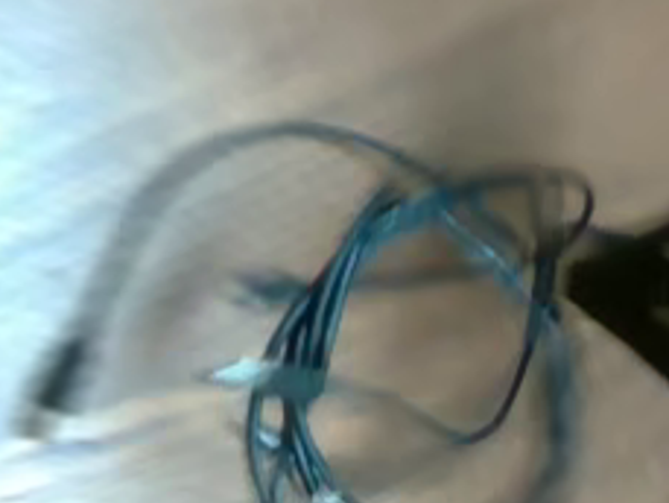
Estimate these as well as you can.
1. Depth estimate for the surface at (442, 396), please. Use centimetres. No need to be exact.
45 cm
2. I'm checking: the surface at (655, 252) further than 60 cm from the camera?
no
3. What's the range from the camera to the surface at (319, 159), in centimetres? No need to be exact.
42 cm
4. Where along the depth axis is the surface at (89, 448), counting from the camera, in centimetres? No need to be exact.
37 cm
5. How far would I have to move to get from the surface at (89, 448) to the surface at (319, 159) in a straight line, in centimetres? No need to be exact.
16 cm
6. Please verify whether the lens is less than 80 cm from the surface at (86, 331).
yes
